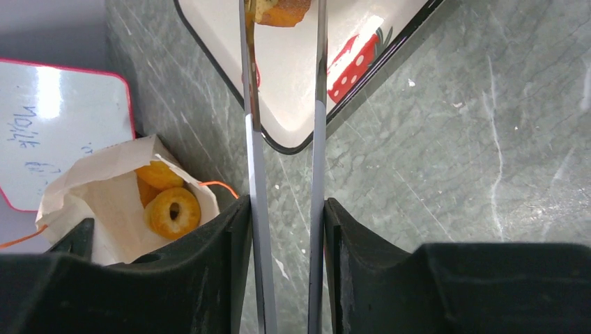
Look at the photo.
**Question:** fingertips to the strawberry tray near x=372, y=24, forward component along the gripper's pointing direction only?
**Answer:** 141 millimeters.

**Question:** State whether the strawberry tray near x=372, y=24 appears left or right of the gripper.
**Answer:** Right.

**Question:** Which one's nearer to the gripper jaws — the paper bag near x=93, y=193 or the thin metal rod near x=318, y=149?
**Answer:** The thin metal rod.

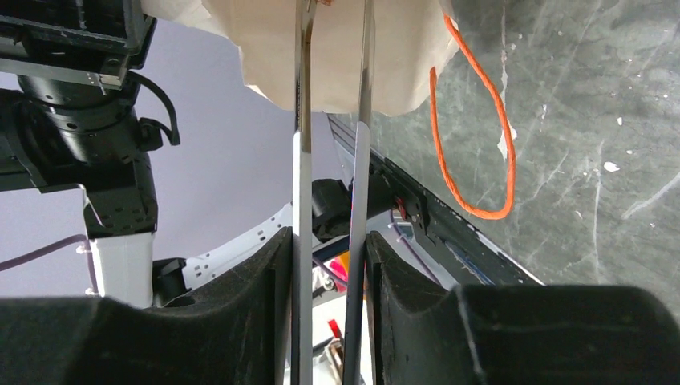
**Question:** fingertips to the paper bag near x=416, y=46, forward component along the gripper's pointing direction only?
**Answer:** 142 millimeters.

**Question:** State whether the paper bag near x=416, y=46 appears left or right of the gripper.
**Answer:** Right.

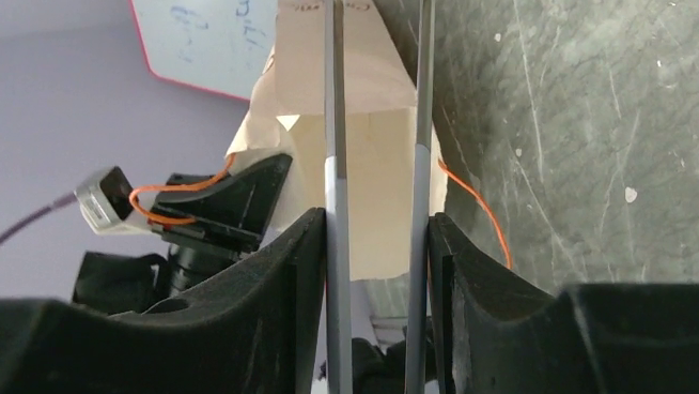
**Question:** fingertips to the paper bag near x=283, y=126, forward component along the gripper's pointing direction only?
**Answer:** 185 millimeters.

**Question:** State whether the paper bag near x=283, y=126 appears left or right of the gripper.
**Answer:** Left.

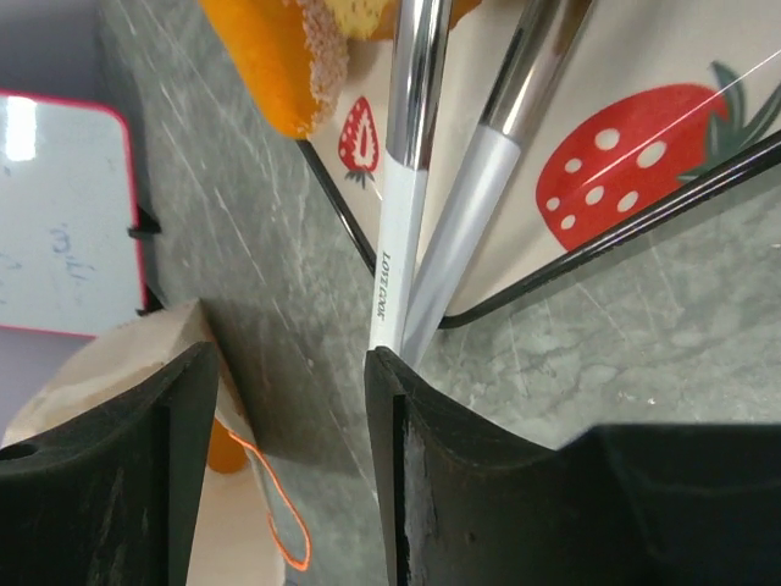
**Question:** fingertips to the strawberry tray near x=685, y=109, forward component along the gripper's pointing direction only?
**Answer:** 55 millimeters.

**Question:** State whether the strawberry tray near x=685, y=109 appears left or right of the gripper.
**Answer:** Right.

